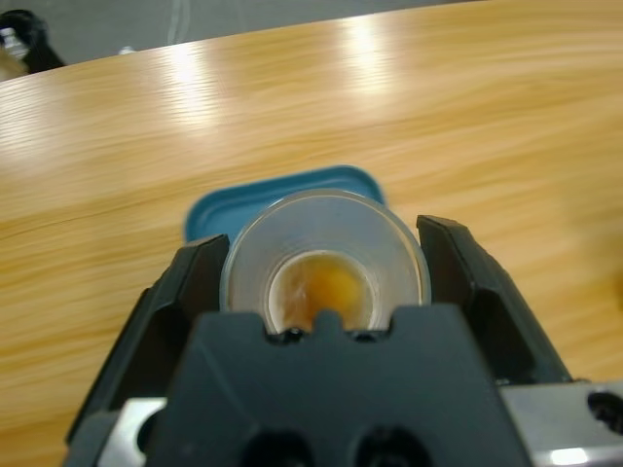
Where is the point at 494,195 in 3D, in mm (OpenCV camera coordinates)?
(161, -52, 265)

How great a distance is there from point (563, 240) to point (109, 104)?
443 millimetres

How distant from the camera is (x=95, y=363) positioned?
8.84 inches

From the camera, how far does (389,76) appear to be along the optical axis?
0.957ft

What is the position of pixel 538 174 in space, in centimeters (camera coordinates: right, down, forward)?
(20.8, -7.3, 27.1)

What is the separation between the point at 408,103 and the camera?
0.935ft

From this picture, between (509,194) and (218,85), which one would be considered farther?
(218,85)

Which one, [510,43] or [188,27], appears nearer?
[510,43]

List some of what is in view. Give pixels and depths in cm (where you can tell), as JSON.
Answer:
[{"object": "coffee", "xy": [321, 287]}, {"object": "teal tray", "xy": [219, 205], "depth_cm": 25.4}, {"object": "table", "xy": [438, 108], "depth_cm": 28.5}, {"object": "glass", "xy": [327, 249]}]

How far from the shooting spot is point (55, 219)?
0.25 metres

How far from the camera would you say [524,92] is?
0.29 m

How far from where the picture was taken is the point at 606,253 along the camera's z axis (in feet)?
0.83

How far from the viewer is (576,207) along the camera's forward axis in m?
0.26

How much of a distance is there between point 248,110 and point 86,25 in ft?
5.27

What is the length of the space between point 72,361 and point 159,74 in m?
0.27

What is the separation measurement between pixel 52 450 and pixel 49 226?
0.18 m

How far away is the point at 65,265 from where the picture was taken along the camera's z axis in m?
0.24

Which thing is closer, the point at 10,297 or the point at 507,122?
the point at 10,297
